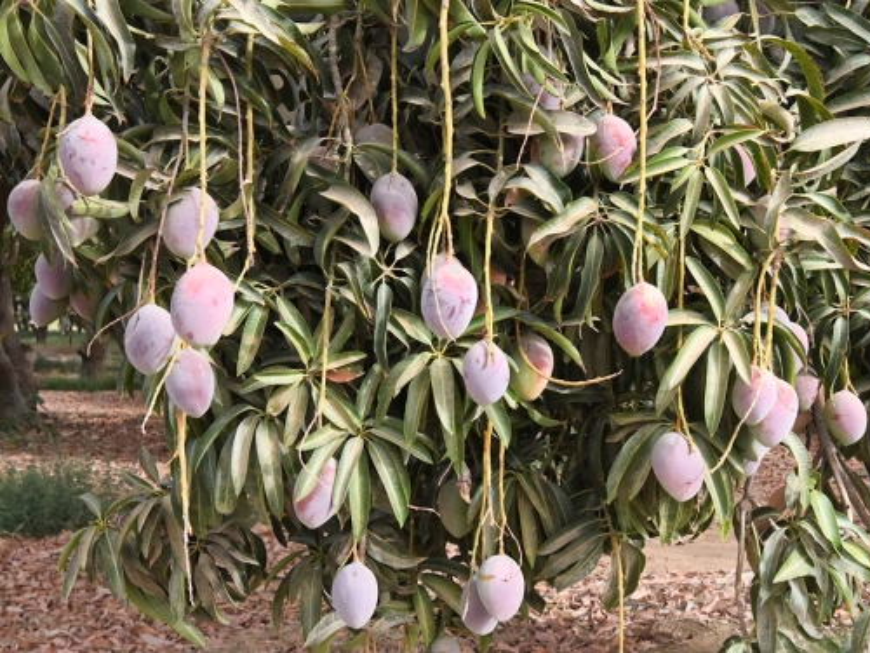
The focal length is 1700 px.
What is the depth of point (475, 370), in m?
2.219
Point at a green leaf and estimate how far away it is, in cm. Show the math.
Position in the image: (270, 465)
Edges: (265, 420), (277, 516)
Apparent span = sqrt((277 - 265)**2 + (516 - 420)**2) = 97 px
Physical span ~ 13.3 cm
Depth = focal length * physical span / apparent span = 1700 * 13.3 / 97 = 233.1 cm
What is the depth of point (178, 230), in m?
2.217
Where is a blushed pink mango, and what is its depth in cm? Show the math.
Position in the image: (202, 305)
Edges: (194, 345), (207, 263)
Apparent span = sqrt((207 - 194)**2 + (345 - 263)**2) = 83 px
Physical span ~ 10.2 cm
Depth = focal length * physical span / apparent span = 1700 * 10.2 / 83 = 208.9 cm
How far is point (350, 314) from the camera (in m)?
2.397
